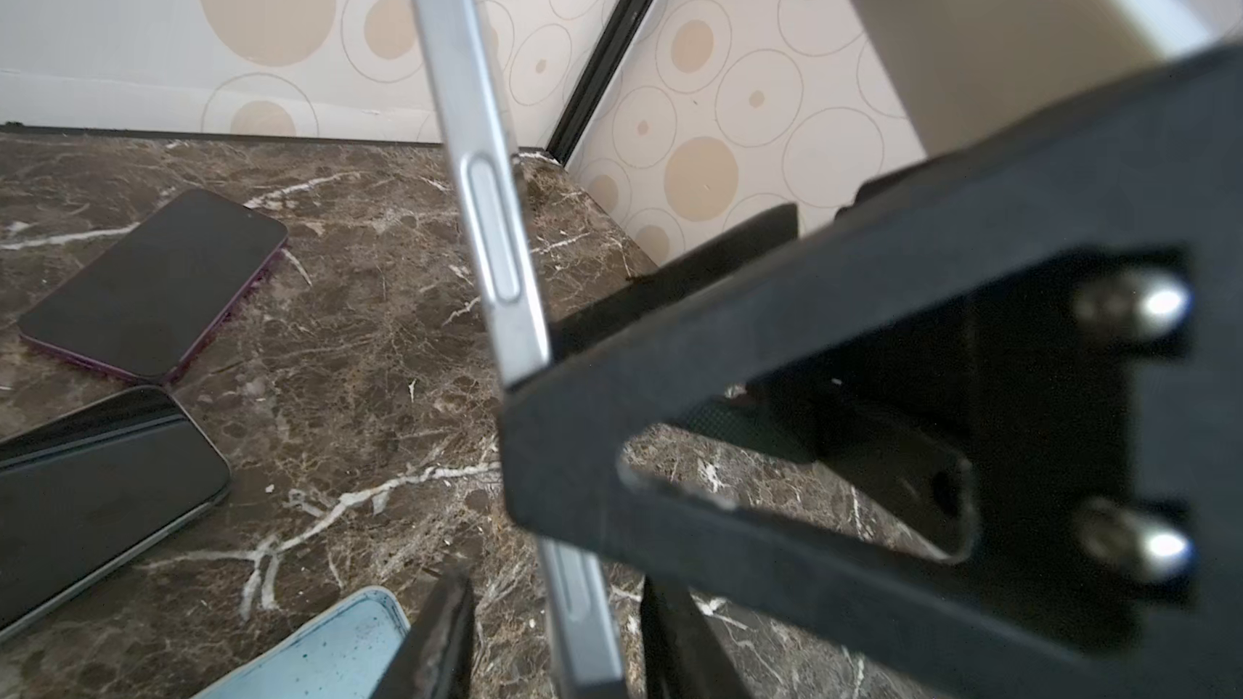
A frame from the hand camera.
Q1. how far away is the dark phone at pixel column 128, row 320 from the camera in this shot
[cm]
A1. 26.5

